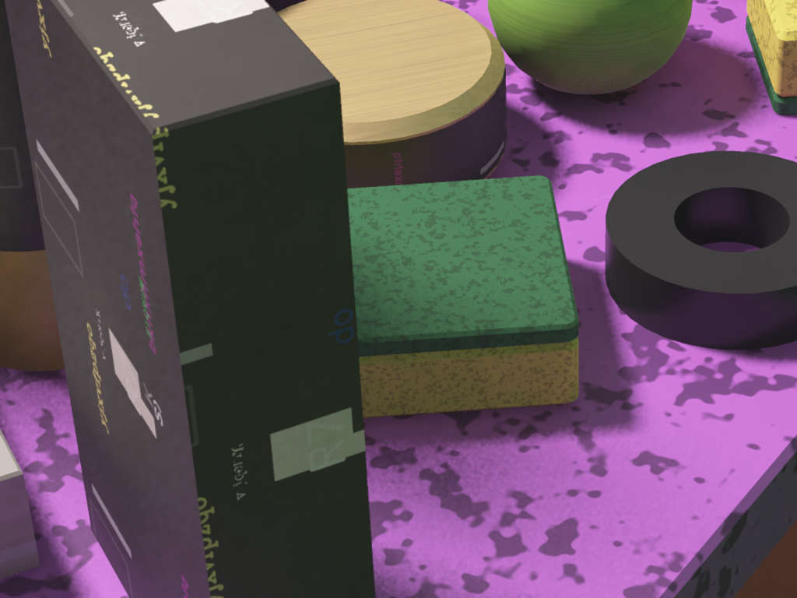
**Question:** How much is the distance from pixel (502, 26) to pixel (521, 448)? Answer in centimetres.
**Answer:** 17.1

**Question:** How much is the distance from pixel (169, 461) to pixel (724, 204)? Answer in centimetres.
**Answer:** 24.1

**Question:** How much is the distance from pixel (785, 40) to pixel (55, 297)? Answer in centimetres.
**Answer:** 27.2

